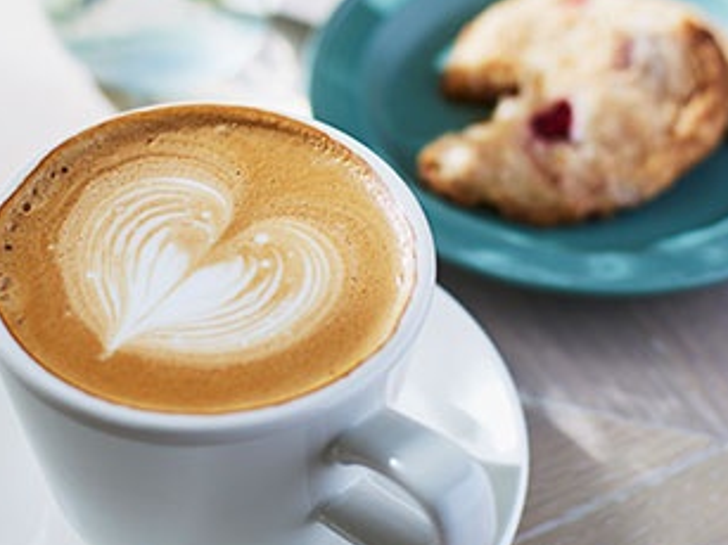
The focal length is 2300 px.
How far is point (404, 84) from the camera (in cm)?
71.1
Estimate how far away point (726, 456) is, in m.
0.606
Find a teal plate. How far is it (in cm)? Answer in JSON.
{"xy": [653, 233], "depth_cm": 66.0}
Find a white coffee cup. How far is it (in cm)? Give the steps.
Position in the image: (257, 460)
Opposite edges: (24, 432), (489, 484)
Size in the image = √((489 - 24)² + (484 - 432)²) = 468 px
Physical size ≈ 10.7 cm
Distance from the camera = focal length · physical size / size in the image = 2300 · 10.7 / 468 = 52.6 cm
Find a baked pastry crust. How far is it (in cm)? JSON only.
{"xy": [589, 100], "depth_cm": 67.2}
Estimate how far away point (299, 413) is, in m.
0.513
